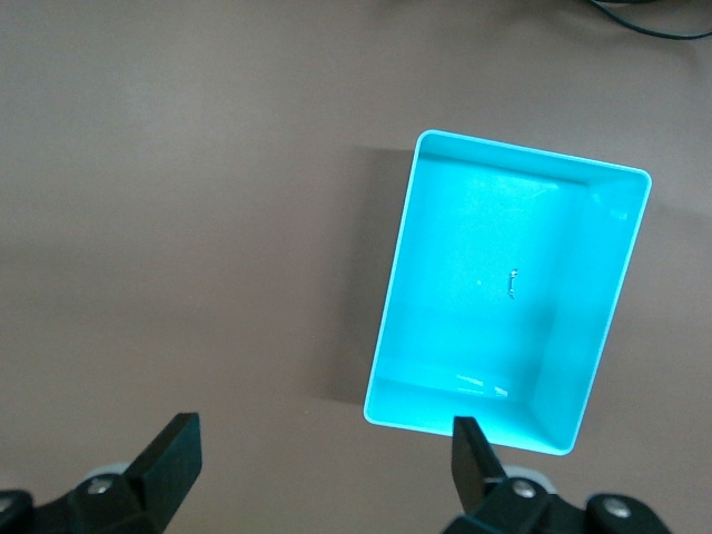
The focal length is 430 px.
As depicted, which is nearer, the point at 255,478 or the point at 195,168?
the point at 195,168

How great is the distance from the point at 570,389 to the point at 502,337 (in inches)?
3.97

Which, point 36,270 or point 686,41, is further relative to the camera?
point 36,270

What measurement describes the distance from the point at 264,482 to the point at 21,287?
0.420 m

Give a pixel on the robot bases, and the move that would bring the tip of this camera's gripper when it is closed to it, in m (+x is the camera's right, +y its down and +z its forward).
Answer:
(165, 473), offset (-0.044, -0.001, -0.042)

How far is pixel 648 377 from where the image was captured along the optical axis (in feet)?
1.877

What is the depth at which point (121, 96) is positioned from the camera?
52.3 cm

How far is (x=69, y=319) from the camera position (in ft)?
1.872

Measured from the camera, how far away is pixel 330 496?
60.8 centimetres

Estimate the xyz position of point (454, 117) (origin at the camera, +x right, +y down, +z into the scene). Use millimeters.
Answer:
(116, -184, 522)

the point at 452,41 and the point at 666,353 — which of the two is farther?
the point at 666,353

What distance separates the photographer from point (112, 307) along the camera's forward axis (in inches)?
22.34

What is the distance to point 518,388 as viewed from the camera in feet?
1.898

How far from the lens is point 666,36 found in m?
0.500

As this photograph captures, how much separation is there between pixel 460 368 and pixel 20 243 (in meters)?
0.599

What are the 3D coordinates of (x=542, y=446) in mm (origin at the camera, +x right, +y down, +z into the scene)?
(211, 205, 491)

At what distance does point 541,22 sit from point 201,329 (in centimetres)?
56.7

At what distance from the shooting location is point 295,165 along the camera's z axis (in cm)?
53.4
